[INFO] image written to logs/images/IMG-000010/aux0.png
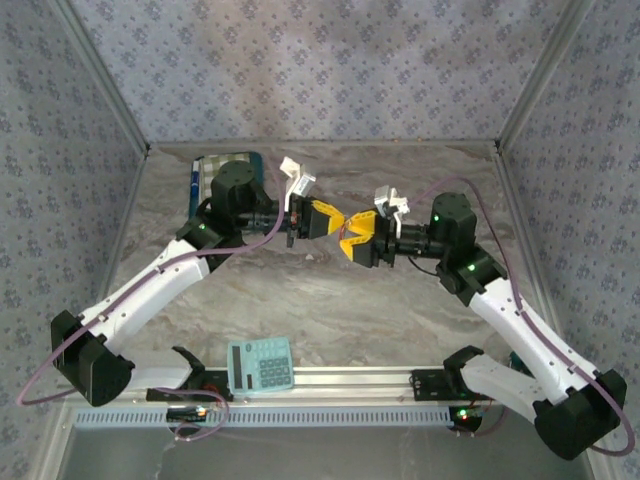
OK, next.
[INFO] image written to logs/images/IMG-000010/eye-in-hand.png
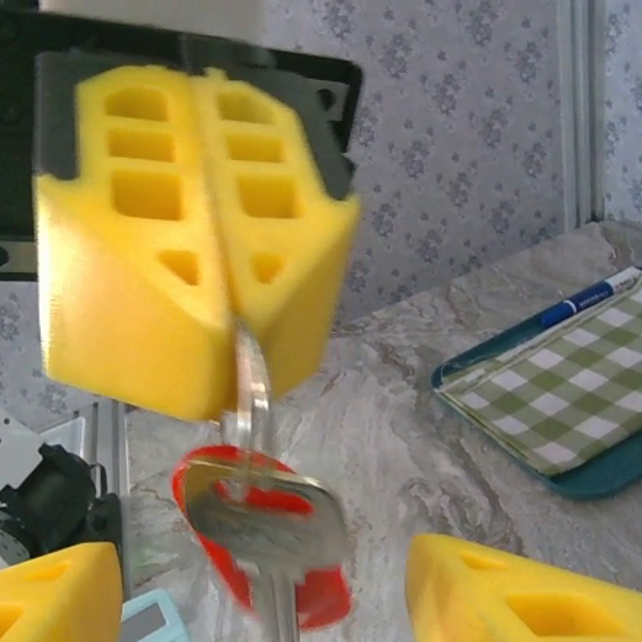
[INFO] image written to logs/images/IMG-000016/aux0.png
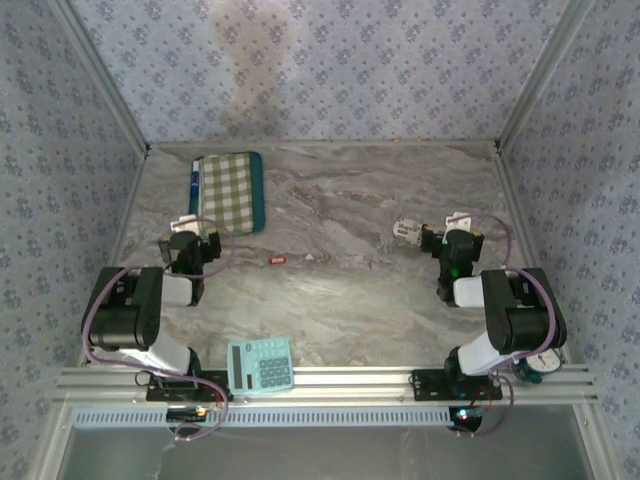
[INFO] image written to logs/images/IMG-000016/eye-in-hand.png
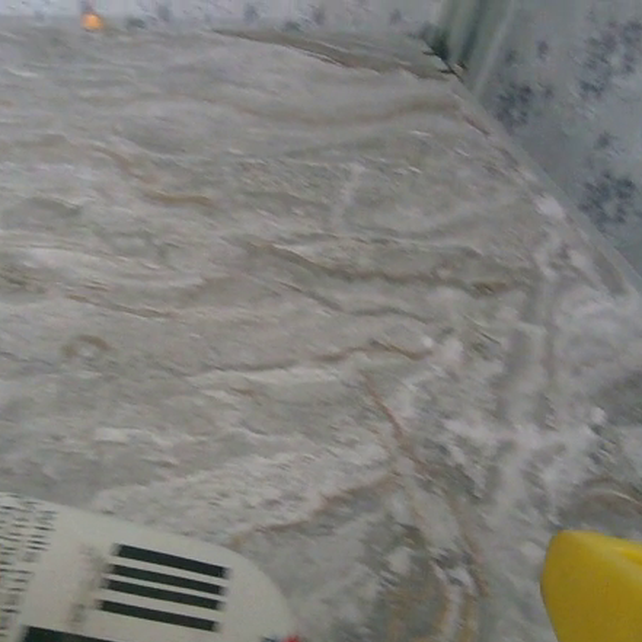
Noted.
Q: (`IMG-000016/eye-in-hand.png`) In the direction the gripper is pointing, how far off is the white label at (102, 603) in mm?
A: around 7 millimeters
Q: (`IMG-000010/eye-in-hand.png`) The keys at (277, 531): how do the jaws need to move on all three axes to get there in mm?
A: right 2 millimeters, then up 13 millimeters, then back 6 millimeters
